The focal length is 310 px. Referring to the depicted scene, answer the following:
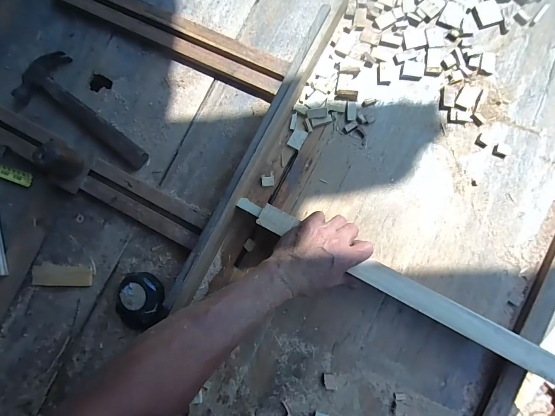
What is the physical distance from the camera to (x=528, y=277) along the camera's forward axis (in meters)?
0.459

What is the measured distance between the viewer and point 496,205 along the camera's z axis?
1.517ft

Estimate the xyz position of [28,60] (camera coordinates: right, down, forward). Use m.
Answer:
(-0.459, -0.272, 0.543)

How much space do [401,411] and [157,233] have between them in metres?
0.435

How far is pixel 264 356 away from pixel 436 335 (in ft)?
0.804

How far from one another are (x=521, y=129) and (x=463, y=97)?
0.096 meters

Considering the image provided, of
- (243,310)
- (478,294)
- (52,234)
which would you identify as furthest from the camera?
(52,234)

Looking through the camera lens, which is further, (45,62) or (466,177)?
(45,62)

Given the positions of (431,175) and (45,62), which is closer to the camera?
(431,175)

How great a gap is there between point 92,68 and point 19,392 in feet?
1.817

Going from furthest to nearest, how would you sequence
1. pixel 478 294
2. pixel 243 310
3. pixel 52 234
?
pixel 52 234
pixel 478 294
pixel 243 310

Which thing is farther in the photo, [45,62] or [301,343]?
[45,62]

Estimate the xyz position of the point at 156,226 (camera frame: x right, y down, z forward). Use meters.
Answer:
(-0.190, 0.029, 0.471)

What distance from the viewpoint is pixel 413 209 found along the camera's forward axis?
18.50 inches

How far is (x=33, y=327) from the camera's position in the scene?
1.582 ft

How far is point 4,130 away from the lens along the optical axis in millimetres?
511

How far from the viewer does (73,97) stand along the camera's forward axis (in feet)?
1.689

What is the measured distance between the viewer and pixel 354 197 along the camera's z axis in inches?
18.70

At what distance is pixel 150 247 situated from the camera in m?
0.484

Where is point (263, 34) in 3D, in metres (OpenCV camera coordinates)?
(-0.025, -0.297, 0.522)

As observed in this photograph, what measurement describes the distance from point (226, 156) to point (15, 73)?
0.427m

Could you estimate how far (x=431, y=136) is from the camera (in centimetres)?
48.1

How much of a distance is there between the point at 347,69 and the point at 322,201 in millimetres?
216
